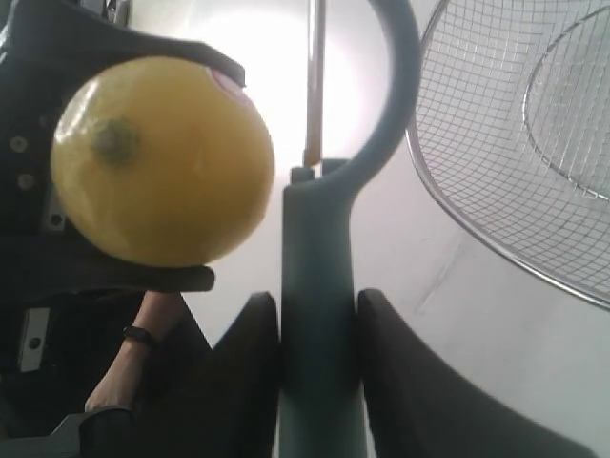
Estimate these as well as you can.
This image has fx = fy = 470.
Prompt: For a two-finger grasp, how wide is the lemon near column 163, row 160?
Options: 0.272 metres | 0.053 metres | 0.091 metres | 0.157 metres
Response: 0.053 metres

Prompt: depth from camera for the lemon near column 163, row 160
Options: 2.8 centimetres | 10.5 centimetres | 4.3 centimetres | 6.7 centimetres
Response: 10.5 centimetres

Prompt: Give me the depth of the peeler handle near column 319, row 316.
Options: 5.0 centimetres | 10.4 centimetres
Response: 10.4 centimetres

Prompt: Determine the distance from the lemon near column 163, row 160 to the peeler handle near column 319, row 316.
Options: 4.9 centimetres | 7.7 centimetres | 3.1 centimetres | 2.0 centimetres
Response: 4.9 centimetres

